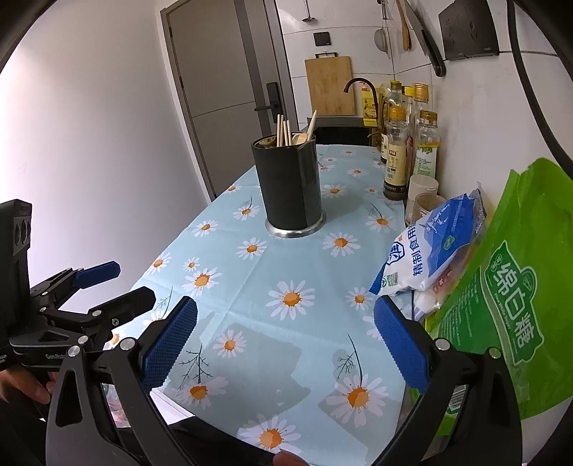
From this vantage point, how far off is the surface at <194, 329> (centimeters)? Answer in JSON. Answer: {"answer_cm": 27}
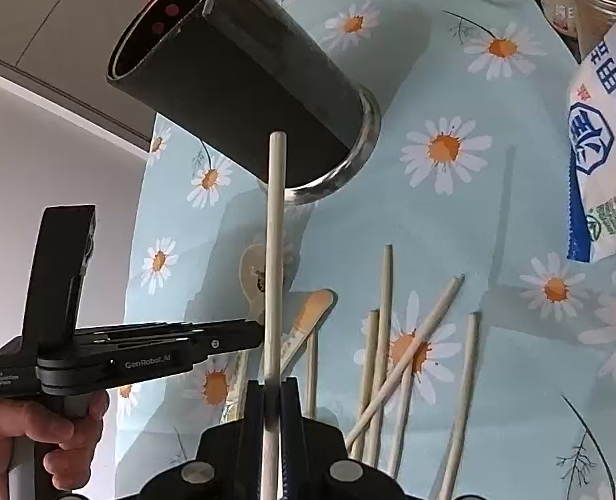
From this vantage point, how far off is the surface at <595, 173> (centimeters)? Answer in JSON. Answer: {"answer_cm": 17}
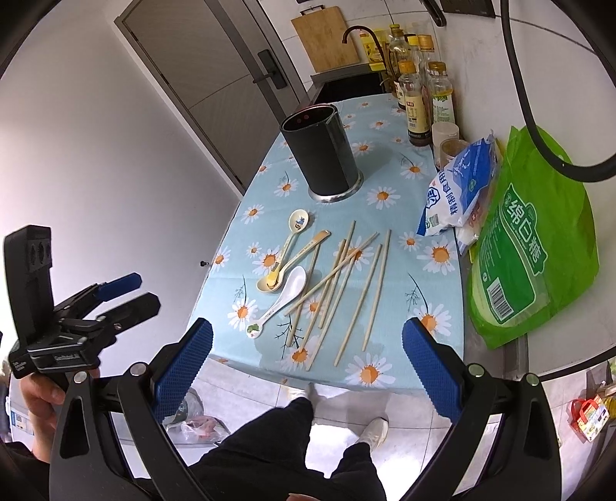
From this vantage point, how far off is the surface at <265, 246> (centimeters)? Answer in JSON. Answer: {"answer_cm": 46}
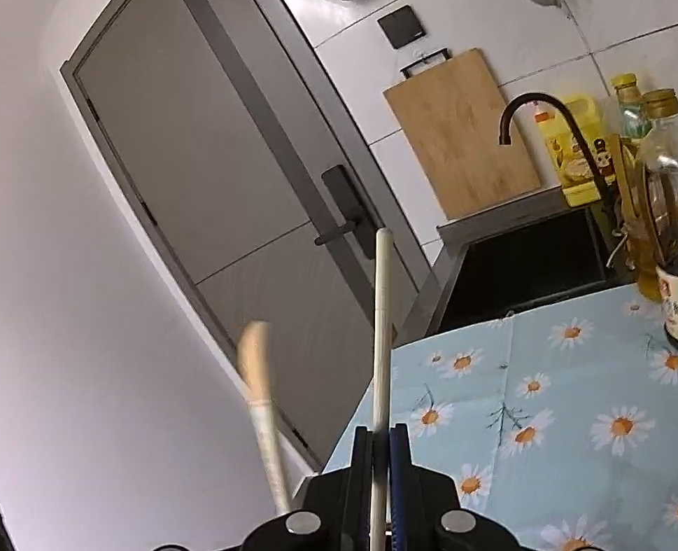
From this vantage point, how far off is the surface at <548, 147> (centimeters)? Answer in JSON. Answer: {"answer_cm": 84}
